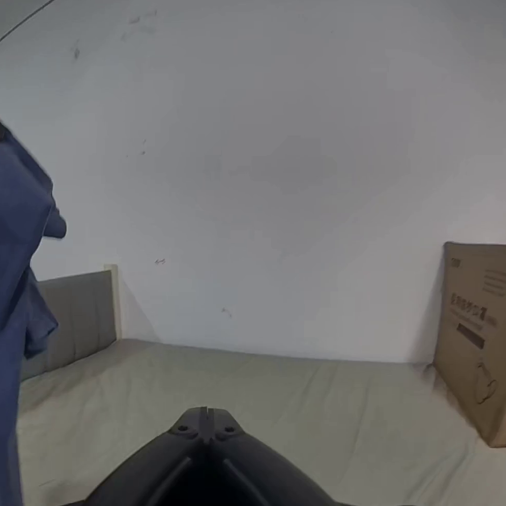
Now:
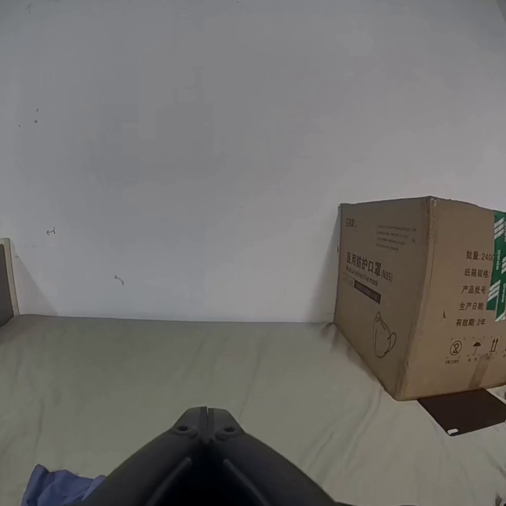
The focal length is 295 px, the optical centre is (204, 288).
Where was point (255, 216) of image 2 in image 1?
[363, 254]
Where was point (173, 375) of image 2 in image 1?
[284, 413]
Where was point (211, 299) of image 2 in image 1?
[316, 335]
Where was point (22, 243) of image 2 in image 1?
[129, 270]
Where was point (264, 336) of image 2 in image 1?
[368, 376]
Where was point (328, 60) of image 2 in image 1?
[425, 92]
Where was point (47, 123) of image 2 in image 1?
[155, 155]
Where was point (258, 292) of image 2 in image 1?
[363, 331]
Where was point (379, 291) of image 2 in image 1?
[483, 336]
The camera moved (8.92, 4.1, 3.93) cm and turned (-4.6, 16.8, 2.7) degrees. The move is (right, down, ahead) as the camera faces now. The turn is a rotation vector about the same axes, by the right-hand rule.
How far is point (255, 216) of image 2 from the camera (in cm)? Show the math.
Same point in image 1: (363, 254)
Lens distortion: too large to triangulate
Depth by eye ≈ 113.7 cm
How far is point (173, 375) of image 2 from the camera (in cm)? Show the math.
Same point in image 1: (284, 413)
Lens distortion: too large to triangulate
Depth by eye ≈ 78.0 cm
